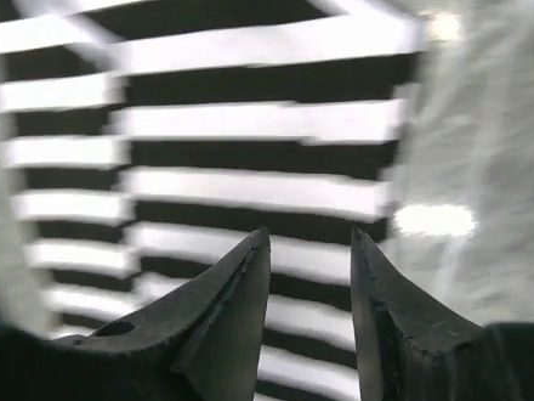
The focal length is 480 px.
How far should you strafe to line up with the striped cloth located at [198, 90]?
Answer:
Left: 0.064 m.
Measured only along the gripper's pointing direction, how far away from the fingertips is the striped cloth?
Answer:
0.122 m.
